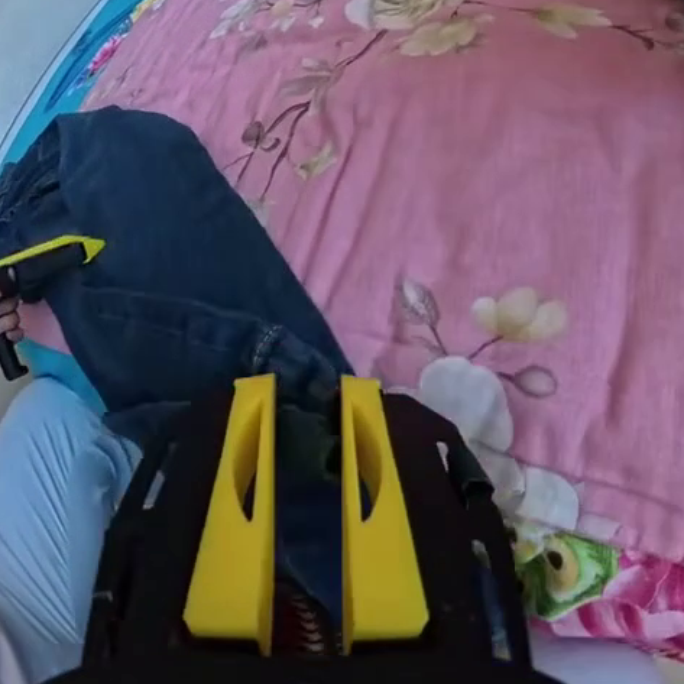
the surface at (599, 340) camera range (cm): 17.6
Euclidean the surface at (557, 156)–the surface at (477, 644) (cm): 24.3
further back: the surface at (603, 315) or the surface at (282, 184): surface at (282, 184)
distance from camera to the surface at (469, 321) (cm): 21.0
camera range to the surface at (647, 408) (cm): 15.9
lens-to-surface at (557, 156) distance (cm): 20.7
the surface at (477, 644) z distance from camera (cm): 5.2
